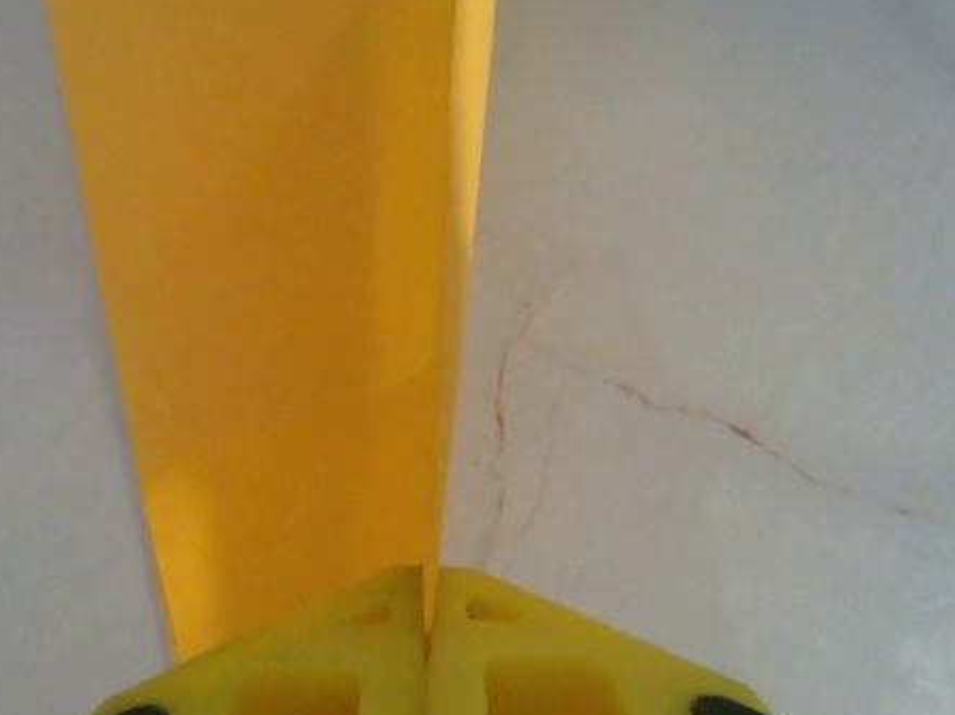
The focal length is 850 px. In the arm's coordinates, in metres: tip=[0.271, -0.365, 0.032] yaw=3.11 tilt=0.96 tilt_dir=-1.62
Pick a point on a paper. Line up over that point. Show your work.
Paper: pixel (288, 258)
Going straight down, the gripper lands at: (425, 634)
Error right in the image ≈ -0.021 m
Error up in the image ≈ 0.052 m
Image right, in the arm's axes = (cos(yaw), sin(yaw)) = (cos(3.11), sin(3.11)) = (-1.000, 0.032)
Image up, in the arm's axes = (-sin(yaw), cos(yaw)) = (-0.032, -1.000)
Move = error right * image right + error up * image up = -0.021 * (-1.000, 0.032) + 0.052 * (-0.032, -1.000) = (0.019, -0.053) m
New position = tip + move = (0.271, -0.365) + (0.019, -0.053) = (0.290, -0.418) m
Distance to move = sqrt(0.019^2 + (-0.053)^2) = 0.056 m
Already lined up (within 0.02 m)? 0.056 >= 0.02, so no
